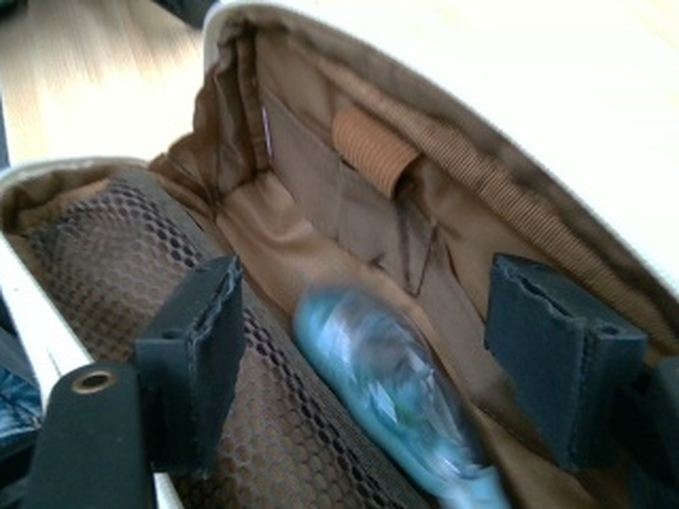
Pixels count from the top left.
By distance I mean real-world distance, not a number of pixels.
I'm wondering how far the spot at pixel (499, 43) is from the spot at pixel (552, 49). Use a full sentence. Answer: Going straight from the spot at pixel (552, 49) to the spot at pixel (499, 43) covers 0.025 m.
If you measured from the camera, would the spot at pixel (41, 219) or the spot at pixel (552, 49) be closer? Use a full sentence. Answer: When the spot at pixel (41, 219) and the spot at pixel (552, 49) are compared by distance to the camera, the closer is the spot at pixel (41, 219).
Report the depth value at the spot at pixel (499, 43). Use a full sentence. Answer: In camera coordinates, the spot at pixel (499, 43) has a depth of 0.233 m.
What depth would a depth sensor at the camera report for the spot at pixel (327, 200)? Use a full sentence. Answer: The distance between the lens and the spot at pixel (327, 200) is 0.171 m.
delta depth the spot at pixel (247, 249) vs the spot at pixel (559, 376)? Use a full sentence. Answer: Behind the spot at pixel (559, 376), at a greater camera distance, sits the spot at pixel (247, 249), by 0.127 m.
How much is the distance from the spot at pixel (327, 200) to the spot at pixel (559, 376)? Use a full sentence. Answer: The spot at pixel (327, 200) and the spot at pixel (559, 376) are 0.112 m apart.
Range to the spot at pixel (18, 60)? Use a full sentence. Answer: The distance from the camera to the spot at pixel (18, 60) is 0.275 m.
